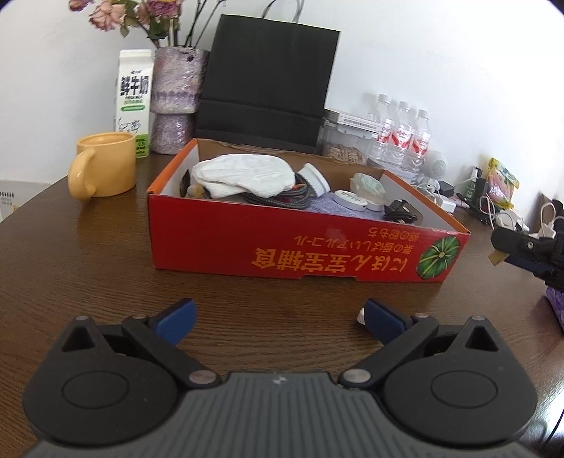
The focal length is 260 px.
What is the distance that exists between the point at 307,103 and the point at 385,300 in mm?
417

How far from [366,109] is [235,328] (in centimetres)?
62.3

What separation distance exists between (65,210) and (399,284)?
42.1cm

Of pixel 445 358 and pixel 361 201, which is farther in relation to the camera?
pixel 361 201

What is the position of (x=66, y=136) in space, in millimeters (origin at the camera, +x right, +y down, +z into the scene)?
(-647, -300, 557)

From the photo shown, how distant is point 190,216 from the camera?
0.19 metres

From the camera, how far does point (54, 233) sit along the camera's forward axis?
21.8 cm

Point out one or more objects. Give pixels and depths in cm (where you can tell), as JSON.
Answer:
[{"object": "black paper bag", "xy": [268, 81], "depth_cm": 46.4}, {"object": "open red cardboard box", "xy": [247, 243], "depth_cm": 20.7}, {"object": "milk carton", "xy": [134, 102], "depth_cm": 41.3}, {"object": "coiled cable", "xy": [279, 199]}, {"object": "yellow mug", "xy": [104, 169], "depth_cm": 28.8}, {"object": "white cloth", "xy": [247, 174], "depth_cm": 23.9}]

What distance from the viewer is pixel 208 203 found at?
183mm

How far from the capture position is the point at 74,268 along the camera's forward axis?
0.19 metres

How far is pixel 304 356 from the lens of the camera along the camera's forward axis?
0.552ft

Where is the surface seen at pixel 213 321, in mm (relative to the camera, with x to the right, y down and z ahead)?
(-48, 62, 180)

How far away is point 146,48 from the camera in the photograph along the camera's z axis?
1.552ft

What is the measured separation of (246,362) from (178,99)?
507 mm

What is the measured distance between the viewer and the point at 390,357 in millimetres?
67

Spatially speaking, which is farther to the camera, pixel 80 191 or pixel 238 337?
pixel 80 191

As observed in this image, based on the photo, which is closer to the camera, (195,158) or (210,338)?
(210,338)

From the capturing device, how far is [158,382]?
53 millimetres
